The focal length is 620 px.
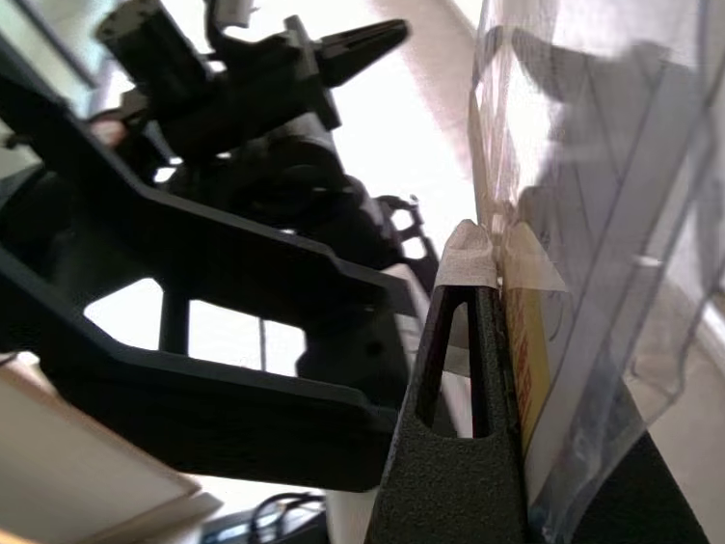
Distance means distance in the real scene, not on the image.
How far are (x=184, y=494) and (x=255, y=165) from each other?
1040mm

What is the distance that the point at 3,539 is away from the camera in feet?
3.63

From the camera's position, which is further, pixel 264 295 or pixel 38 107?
pixel 264 295

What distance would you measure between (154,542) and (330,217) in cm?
112.3

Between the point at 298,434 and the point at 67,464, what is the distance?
3.696 feet

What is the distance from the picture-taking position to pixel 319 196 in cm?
50.5

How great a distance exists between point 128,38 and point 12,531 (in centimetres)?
111.9

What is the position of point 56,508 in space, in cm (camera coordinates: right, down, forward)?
(-55.4, 43.4, 121.8)

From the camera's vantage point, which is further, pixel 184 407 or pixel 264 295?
pixel 264 295

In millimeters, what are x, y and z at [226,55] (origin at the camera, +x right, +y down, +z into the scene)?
(-90, -145, 433)

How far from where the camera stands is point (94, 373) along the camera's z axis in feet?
0.56

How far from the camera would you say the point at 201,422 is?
18.9cm

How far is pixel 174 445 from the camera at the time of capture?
0.628ft

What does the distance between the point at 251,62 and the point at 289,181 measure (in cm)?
9.1

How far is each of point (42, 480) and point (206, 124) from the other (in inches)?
38.10

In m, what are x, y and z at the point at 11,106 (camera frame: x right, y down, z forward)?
(-0.101, -0.048, 0.195)

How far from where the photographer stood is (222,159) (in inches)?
18.75

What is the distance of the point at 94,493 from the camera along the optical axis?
1231 mm

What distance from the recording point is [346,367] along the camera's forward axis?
9.75 inches

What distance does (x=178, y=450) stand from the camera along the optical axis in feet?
0.63
